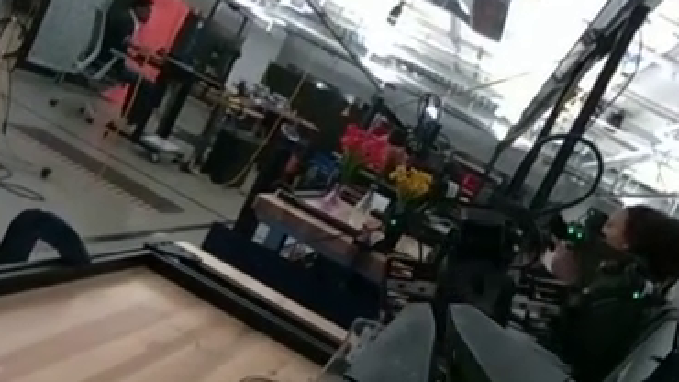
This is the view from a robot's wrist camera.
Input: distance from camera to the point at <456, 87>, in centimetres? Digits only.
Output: 530.9
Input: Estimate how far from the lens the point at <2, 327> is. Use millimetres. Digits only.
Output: 508
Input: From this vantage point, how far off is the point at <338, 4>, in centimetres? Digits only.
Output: 550.4
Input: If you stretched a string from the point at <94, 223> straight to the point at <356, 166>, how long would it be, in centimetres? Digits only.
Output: 202.4
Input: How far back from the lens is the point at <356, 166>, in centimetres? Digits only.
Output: 219.6
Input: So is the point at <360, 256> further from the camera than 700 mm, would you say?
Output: yes
